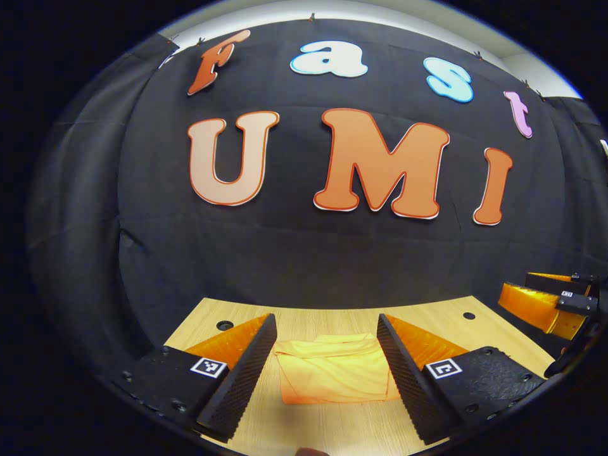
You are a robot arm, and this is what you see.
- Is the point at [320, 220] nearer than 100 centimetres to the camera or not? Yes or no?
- yes
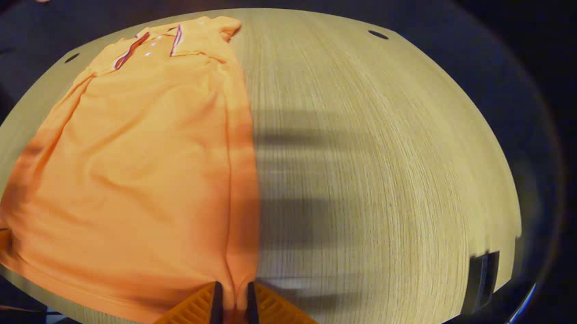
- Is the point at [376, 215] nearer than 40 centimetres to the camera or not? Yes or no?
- yes
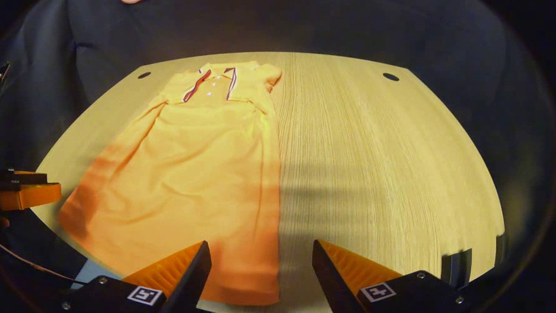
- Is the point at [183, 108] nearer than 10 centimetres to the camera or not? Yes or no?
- no
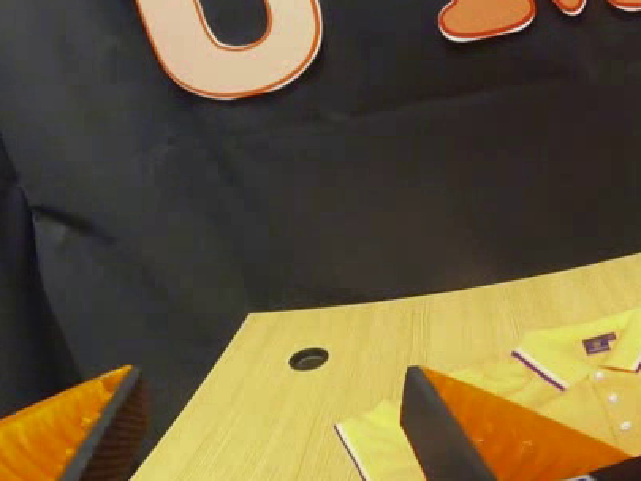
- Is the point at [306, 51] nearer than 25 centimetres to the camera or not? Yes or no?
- no
